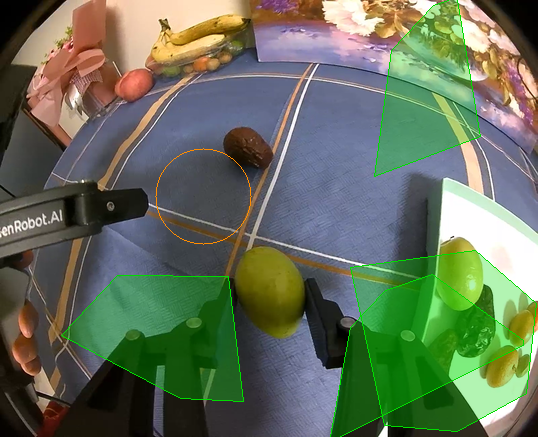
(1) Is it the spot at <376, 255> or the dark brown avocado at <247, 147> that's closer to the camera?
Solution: spot at <376, 255>
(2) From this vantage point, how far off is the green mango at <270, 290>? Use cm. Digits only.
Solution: 9.6
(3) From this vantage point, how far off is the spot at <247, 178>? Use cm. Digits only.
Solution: 16.6
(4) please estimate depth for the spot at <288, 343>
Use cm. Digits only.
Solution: 11.7
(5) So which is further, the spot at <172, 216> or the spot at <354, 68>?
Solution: spot at <354, 68>
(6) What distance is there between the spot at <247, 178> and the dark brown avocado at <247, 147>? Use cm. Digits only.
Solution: 2.7
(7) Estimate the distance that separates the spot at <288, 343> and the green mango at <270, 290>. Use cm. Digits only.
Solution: 4.9
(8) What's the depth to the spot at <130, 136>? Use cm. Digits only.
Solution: 23.4
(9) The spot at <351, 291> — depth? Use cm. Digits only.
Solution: 12.2
